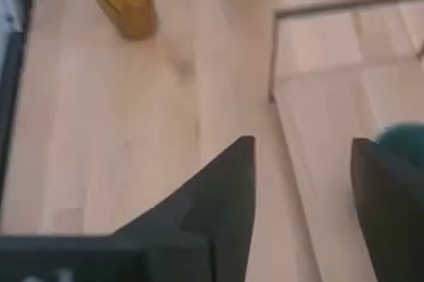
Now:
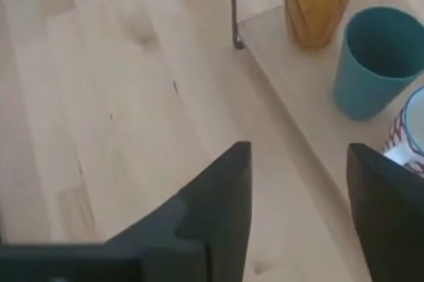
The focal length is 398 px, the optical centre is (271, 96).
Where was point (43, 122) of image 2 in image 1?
[65, 132]
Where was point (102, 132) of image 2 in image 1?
[114, 158]
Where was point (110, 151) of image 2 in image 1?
[116, 180]
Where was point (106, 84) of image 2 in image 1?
[133, 108]
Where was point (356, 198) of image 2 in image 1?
on the gripper
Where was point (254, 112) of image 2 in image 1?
[268, 178]
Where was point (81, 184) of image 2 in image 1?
[80, 207]
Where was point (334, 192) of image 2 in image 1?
out of view
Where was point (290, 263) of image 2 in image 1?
out of view
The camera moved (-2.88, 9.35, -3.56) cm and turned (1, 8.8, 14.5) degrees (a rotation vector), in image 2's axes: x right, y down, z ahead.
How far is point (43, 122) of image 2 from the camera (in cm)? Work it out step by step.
In image 1: (65, 132)
Lens distortion: small
Corrected for the turn = (65, 132) rotated by (-1, -8.8, -14.5) degrees = (-1, 207)
Shift in y = 207 - 122 = 85 px
Pixels from centre = 207 - 96 = 111 px
Depth = (focal length · move down - pixels from centre · move ahead) / shift = (398 · 9.35 - 111 · (-3.56)) / 85 = (3721.3 - (-395.16)) / 85 = 4116.46 / 85 = 48.4 cm
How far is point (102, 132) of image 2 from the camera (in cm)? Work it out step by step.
In image 1: (114, 158)
Lens distortion: small
Corrected for the turn = (114, 158) rotated by (-1, -8.8, -14.5) degrees = (62, 218)
Shift in y = 218 - 132 = 86 px
Pixels from centre = 218 - 96 = 122 px
Depth = (focal length · move down - pixels from centre · move ahead) / shift = (398 · 9.35 - 122 · (-3.56)) / 86 = (3721.3 - (-434.32)) / 86 = 4155.62 / 86 = 48.3 cm
